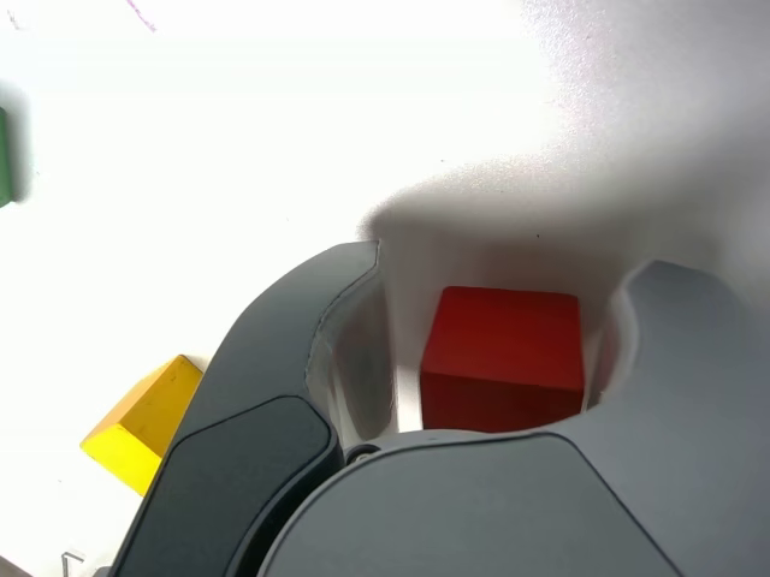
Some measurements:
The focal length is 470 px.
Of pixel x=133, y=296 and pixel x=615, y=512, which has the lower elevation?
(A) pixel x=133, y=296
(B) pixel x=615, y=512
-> A
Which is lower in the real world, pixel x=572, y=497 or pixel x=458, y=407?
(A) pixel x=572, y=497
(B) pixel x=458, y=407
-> B
